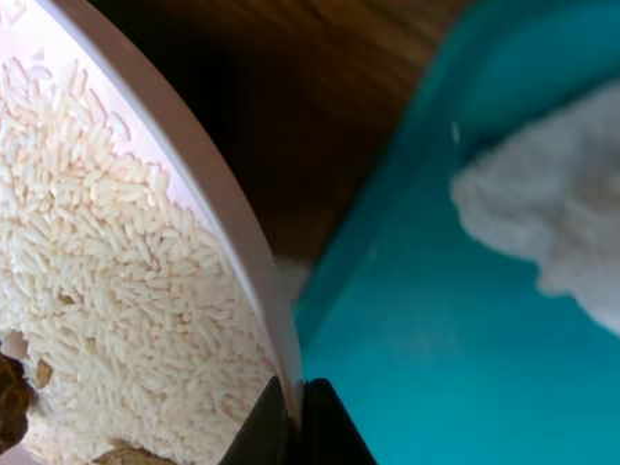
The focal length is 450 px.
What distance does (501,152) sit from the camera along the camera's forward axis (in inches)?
6.28

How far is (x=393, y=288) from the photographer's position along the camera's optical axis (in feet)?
0.641

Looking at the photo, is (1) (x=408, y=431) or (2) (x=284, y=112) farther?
(1) (x=408, y=431)

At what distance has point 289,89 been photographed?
0.609ft

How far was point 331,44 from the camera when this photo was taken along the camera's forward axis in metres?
0.173

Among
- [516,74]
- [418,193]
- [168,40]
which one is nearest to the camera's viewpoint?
[516,74]

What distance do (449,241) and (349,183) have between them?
46 mm

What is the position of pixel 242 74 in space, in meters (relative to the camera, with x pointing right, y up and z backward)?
(-0.029, 0.067, -0.191)

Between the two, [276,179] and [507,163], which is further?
[276,179]

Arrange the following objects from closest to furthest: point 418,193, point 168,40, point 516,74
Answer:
point 516,74 → point 418,193 → point 168,40

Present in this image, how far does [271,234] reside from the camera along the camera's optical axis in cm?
21.1

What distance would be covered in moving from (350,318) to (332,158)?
0.074 meters

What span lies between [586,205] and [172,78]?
174 mm

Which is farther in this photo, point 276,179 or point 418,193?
point 276,179

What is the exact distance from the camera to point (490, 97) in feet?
0.510

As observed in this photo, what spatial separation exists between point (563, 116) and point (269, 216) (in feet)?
0.402

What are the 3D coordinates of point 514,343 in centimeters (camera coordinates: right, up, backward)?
(8.2, -4.5, -18.2)

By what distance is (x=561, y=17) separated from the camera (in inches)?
5.52

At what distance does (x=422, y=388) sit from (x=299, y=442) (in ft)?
0.474

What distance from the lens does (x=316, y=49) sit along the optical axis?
0.176 m

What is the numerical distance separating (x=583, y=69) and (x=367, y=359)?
0.144 m

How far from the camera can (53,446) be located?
144 millimetres

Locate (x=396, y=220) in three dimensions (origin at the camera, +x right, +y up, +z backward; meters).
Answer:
(0.035, 0.005, -0.185)
